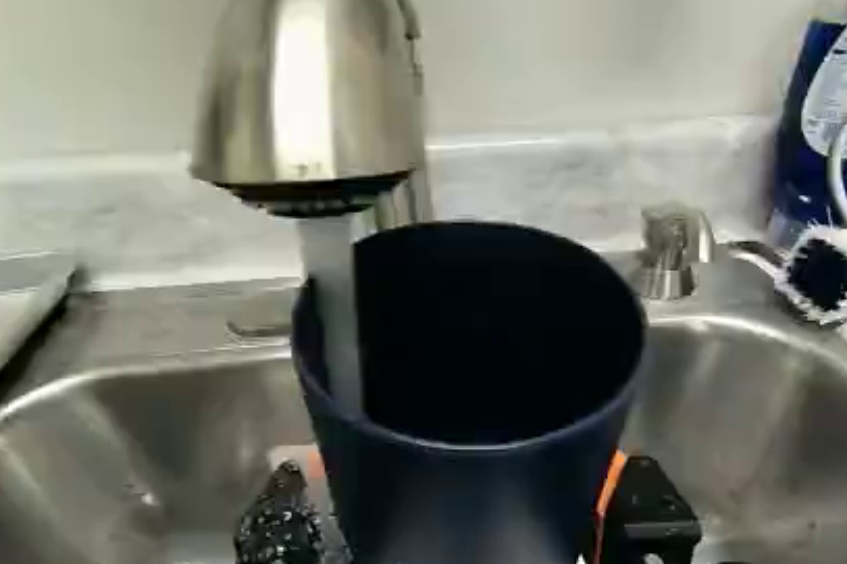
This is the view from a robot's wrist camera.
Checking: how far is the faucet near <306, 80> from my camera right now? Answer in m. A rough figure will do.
0.10 metres, roughly.
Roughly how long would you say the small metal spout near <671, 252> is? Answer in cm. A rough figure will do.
About 7 centimetres.
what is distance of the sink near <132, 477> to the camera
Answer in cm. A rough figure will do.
Estimated at 35 centimetres.
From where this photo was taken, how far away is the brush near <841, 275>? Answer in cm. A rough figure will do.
The depth is 31 centimetres.
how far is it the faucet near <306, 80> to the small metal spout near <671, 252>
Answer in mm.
It comes to 318 millimetres.
